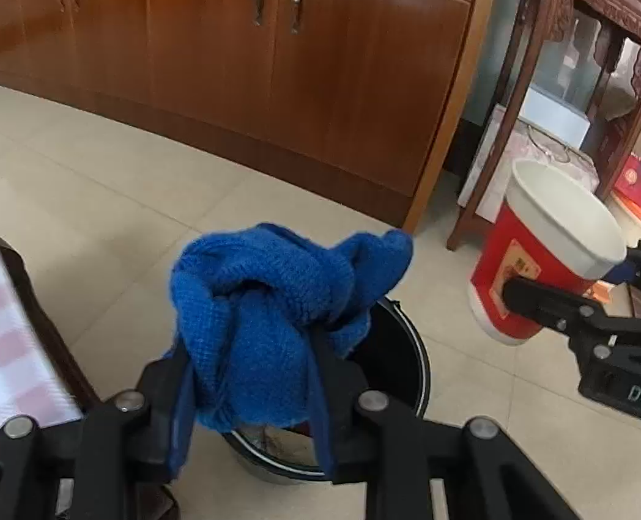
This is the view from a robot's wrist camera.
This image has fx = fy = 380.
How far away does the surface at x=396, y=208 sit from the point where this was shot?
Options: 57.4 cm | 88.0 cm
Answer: 88.0 cm
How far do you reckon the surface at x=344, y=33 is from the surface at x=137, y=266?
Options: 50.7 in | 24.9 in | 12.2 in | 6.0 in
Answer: 24.9 in
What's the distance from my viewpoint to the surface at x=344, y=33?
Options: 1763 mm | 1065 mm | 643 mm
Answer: 643 mm
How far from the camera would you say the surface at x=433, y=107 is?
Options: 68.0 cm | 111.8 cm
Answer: 68.0 cm
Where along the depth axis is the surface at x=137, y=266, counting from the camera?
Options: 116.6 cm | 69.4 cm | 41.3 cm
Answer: 69.4 cm
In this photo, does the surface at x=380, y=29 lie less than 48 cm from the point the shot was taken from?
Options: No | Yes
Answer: No
